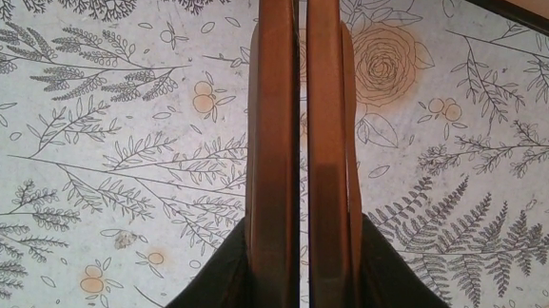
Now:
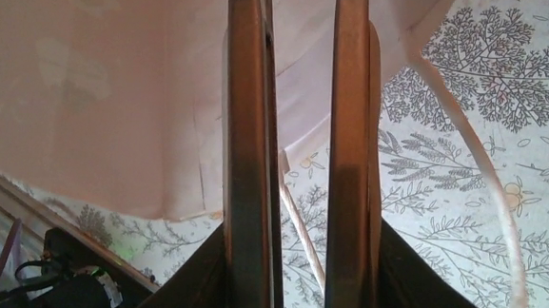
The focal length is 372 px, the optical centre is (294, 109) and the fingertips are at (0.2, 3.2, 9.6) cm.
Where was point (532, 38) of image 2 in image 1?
out of view
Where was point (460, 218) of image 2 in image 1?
[150, 135]
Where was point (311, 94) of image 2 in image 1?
out of view
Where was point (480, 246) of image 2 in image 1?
[179, 166]
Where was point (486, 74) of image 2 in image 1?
out of view
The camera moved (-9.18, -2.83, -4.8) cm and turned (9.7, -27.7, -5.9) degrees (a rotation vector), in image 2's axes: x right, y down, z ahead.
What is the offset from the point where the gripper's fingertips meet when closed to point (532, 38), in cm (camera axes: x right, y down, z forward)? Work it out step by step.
Match in image 1: out of view, so can't triangulate
Estimated depth: about 21.7 cm
Right of the camera: about 14.1 cm
Down from the camera: about -4.2 cm
From the fingertips = (right, down, depth) - fingertips = (14.1, -4.2, 21.7) - (0.2, 3.2, 9.6) = (13.9, -7.4, 12.1) cm
Would closing now pinch that exact spot? no
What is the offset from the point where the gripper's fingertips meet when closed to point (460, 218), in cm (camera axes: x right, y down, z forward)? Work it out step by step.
Match in image 1: (150, 135)
Lens distortion: small
Without the rotation = (150, 135) rotated by (-9.7, 27.7, 5.9) degrees = (331, 192)
Shift in x = 331 - 460 = -129 px
Pixels from centre = 331 - 294 = 37 px
Depth = (focal length * move right - pixels from centre * move ahead) / shift = (372 * (-9.18) - 37 * (-4.8)) / (-129) = (-3414.96 - (-177.6)) / (-129) = -3237.36 / (-129) = 25.1 cm
Right of the camera: about 11.3 cm
Down from the camera: about 7.4 cm
From the fingertips = (right, down, depth) - fingertips = (11.3, 7.4, 25.1) - (0.2, 3.2, 9.6) = (11.1, 4.2, 15.5) cm
Would closing now pinch that exact spot? no
